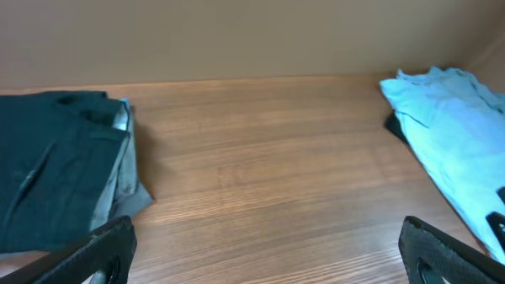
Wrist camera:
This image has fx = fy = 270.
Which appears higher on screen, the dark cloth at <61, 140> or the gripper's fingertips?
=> In the picture, the dark cloth at <61, 140> appears higher than the gripper's fingertips.
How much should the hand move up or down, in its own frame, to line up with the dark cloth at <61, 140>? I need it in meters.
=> It's 0.114 meters down.
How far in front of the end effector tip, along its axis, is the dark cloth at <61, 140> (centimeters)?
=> 28.4 centimeters forward.
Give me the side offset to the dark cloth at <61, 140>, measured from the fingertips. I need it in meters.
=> Around 0.310 meters left.
